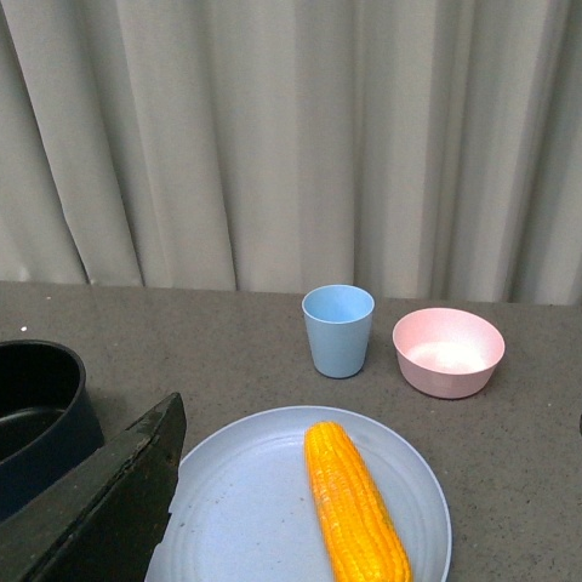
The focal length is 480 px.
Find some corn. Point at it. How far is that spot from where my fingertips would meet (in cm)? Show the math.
Where the fingertips would meet: pixel (371, 405), depth ≈ 10.0 cm
Corn: pixel (352, 502), depth ≈ 34.1 cm
Ahead = object depth - fingertip depth = 34.1 - 10.0 = 24.1 cm
Right of the fingertips ≈ 0.5 cm
Down from the fingertips ≈ 12.3 cm
Straight-line distance = sqrt(ahead^2 + right^2 + down^2) = sqrt(24.1^2 + 0.5^2 + 12.3^2) = 27.1 cm
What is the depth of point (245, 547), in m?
0.364
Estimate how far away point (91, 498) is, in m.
0.069
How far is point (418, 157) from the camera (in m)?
0.597
